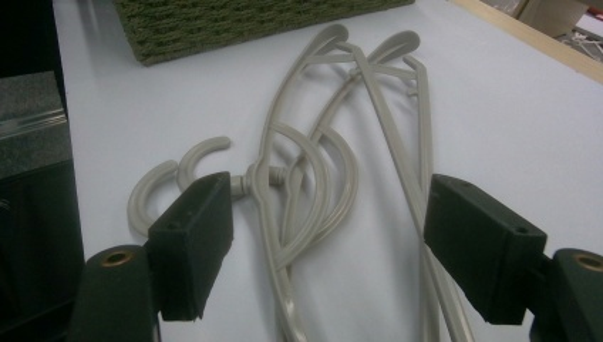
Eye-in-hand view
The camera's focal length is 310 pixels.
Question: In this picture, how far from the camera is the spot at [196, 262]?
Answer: 7.2 centimeters

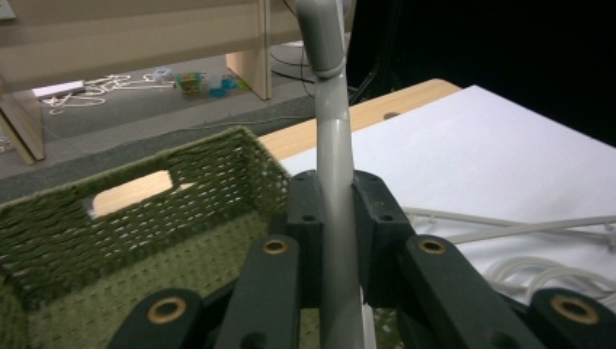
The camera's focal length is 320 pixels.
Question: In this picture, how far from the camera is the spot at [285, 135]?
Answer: 57.9 centimeters

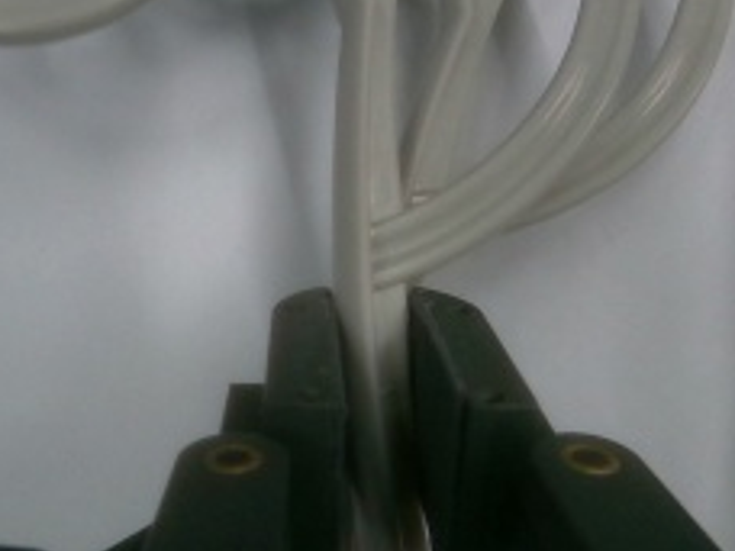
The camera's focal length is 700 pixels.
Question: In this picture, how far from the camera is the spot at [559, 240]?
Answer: 14.1 centimeters

